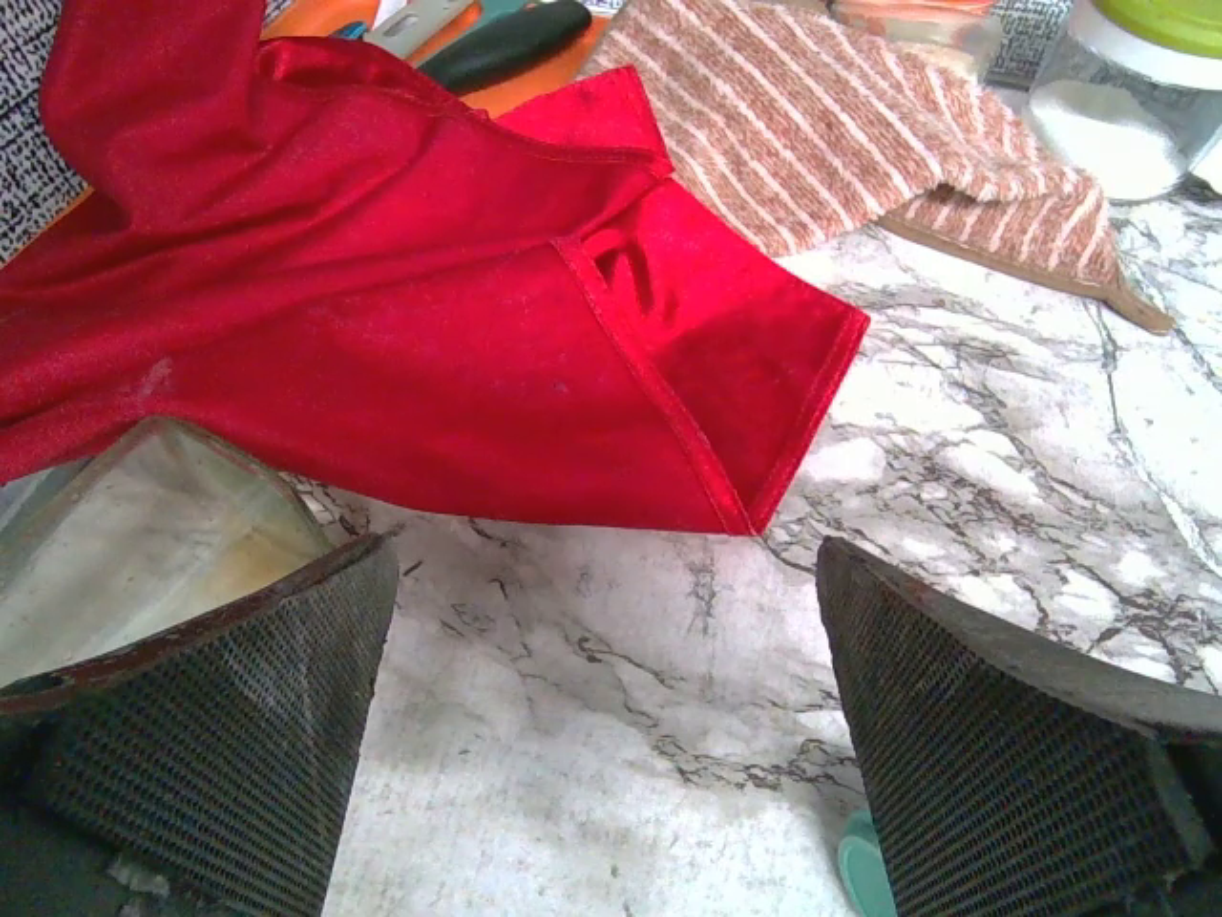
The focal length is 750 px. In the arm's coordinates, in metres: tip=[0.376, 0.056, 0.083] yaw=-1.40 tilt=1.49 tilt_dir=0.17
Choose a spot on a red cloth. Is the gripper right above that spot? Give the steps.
Red cloth: pixel (434, 306)
Spot straight below the gripper: (574, 681)
Offset right in the image: about -0.045 m
Offset up in the image: about 0.095 m
Image right, in the arm's axes = (cos(yaw), sin(yaw)) = (cos(-1.40), sin(-1.40)) = (0.170, -0.985)
Image up, in the arm's axes = (-sin(yaw), cos(yaw)) = (0.985, 0.170)
Move = offset right * image right + offset up * image up = -0.045 * (0.170, -0.985) + 0.095 * (0.985, 0.170) = (0.086, 0.060) m
Goal = tip + move = (0.376, 0.056) + (0.086, 0.060) = (0.462, 0.116) m
Distance to move = sqrt(0.086^2 + 0.060^2) = 0.105 m
Lined up (within 0.02 m)? 0.105 >= 0.02, so no
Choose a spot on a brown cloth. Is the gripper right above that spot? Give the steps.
Brown cloth: pixel (808, 128)
Spot straight below the gripper: (574, 681)
Offset right in the image: about 0.090 m
Offset up in the image: about 0.218 m
Image right, in the arm's axes = (cos(yaw), sin(yaw)) = (cos(-1.40), sin(-1.40)) = (0.170, -0.985)
Image up, in the arm's axes = (-sin(yaw), cos(yaw)) = (0.985, 0.170)
Move = offset right * image right + offset up * image up = 0.090 * (0.170, -0.985) + 0.218 * (0.985, 0.170) = (0.230, -0.052) m
Goal = tip + move = (0.376, 0.056) + (0.230, -0.052) = (0.606, 0.004) m
Distance to move = sqrt(0.230^2 + (-0.052)^2) = 0.236 m
Lined up (within 0.02 m)? 0.236 >= 0.02, so no
